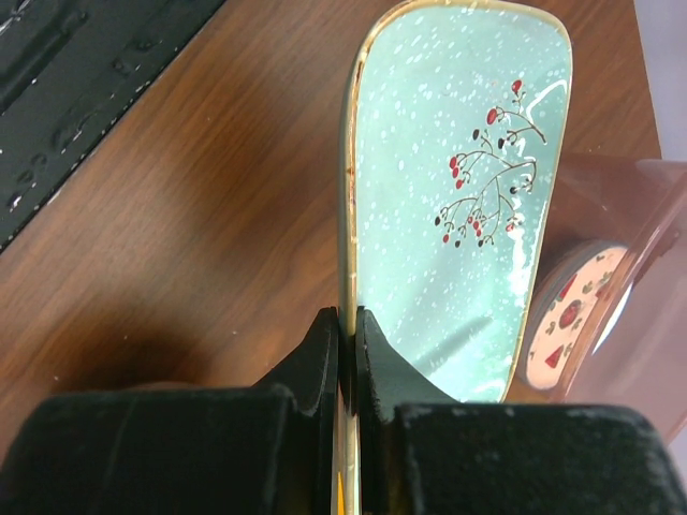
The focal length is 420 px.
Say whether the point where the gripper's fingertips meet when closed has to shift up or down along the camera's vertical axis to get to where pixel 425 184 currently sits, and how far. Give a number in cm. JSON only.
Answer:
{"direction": "up", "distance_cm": 4.9}

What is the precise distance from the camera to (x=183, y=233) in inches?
11.36

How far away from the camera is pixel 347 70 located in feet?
1.00

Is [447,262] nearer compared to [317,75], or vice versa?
[447,262]

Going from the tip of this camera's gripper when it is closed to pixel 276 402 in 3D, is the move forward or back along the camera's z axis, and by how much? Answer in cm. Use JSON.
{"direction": "back", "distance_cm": 11.1}

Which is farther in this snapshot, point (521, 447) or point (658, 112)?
point (658, 112)

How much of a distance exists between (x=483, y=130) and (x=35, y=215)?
0.25m

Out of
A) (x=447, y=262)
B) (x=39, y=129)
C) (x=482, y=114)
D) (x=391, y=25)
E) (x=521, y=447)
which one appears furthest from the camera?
(x=39, y=129)

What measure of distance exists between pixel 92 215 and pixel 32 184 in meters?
0.03

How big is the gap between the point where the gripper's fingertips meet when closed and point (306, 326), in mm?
231

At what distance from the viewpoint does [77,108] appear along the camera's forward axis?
0.23 m

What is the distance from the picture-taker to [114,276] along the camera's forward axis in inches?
10.87

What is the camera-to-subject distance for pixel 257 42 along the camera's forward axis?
0.27 metres

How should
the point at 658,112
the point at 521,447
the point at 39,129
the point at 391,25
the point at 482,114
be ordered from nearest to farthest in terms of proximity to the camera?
the point at 521,447 < the point at 391,25 < the point at 482,114 < the point at 39,129 < the point at 658,112

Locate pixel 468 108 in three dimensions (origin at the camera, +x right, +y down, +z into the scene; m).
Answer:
(0.045, -0.059, 0.161)

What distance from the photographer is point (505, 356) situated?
0.24 meters

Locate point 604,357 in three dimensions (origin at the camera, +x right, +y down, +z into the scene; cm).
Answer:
(39.5, 14.6, 65.3)

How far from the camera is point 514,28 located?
14.6 centimetres

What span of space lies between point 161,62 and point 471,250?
206mm

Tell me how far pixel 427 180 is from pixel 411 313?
2.26 inches

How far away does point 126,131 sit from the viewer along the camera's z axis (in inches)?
9.81

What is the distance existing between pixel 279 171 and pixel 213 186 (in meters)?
0.05

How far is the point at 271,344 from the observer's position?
361 millimetres

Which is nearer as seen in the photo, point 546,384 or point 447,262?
point 447,262

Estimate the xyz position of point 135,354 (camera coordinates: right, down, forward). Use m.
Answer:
(-0.156, 0.065, 0.303)

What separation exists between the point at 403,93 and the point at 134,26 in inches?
7.12

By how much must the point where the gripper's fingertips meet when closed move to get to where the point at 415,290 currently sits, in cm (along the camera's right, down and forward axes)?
(2.9, -0.7, 3.0)
